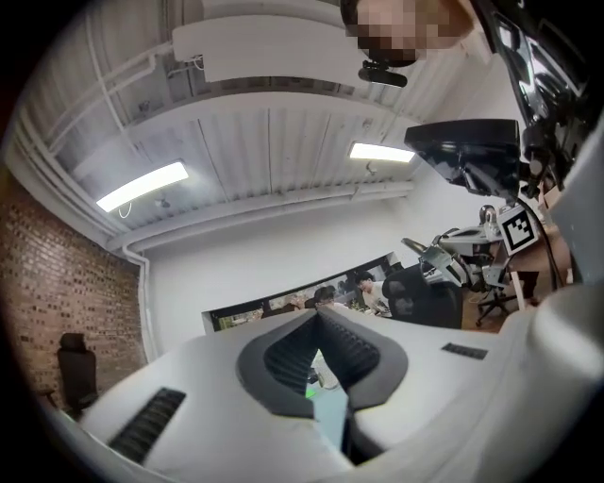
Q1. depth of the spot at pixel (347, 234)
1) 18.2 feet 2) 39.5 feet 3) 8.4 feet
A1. 3

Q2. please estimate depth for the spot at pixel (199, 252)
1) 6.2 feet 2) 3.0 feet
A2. 1

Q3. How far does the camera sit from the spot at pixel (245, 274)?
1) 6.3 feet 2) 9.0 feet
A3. 1

